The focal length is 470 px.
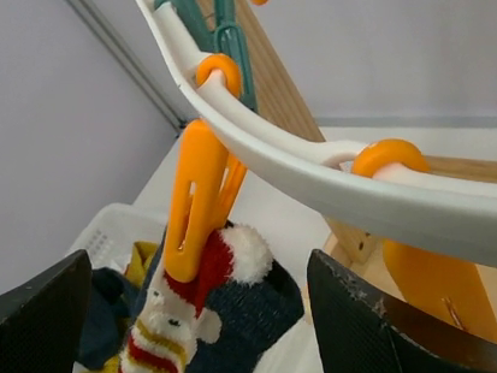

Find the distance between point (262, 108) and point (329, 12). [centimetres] 29.7
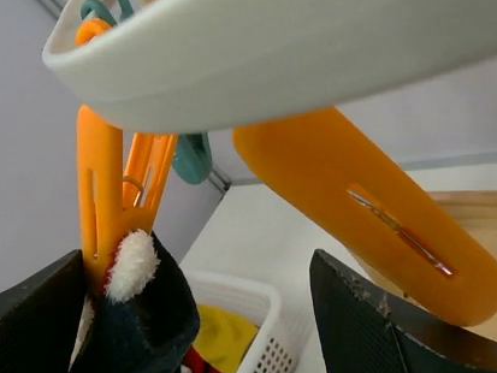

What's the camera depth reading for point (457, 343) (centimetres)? 8.3
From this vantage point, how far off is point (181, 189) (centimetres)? 104.3
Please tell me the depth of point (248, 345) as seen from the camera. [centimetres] 54.6
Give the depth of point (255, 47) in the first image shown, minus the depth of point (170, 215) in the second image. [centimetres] -62.0
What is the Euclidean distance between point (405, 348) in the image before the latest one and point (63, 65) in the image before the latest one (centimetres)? 92.4
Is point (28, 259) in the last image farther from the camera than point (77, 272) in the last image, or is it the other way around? point (28, 259) in the last image
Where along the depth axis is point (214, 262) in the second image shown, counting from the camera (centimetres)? 87.2
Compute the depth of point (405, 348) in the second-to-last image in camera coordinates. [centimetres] 8.1
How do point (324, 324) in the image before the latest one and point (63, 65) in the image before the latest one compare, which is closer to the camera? point (324, 324) in the image before the latest one
